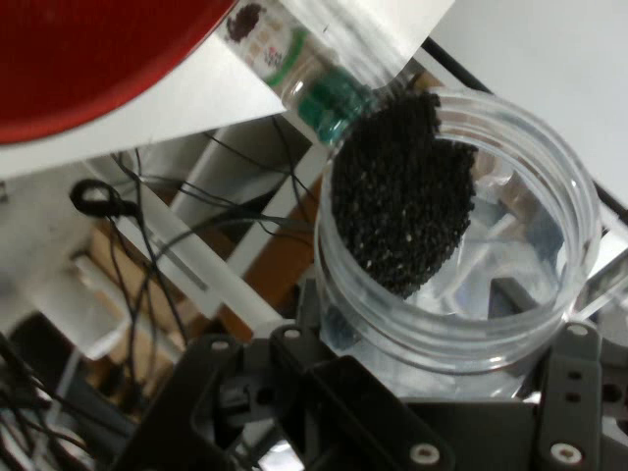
How far does the surface at (128, 62) lie from the point of view of this shot? It's about 214mm away.
Find which of the surface at (92, 326) and the surface at (224, 95) lies farther from the camera. I'd go with the surface at (92, 326).
What depth does the camera see the surface at (105, 216) at? 654mm or so.
Measure how far the surface at (128, 62) and the surface at (218, 181) are from each other. About 1298mm.
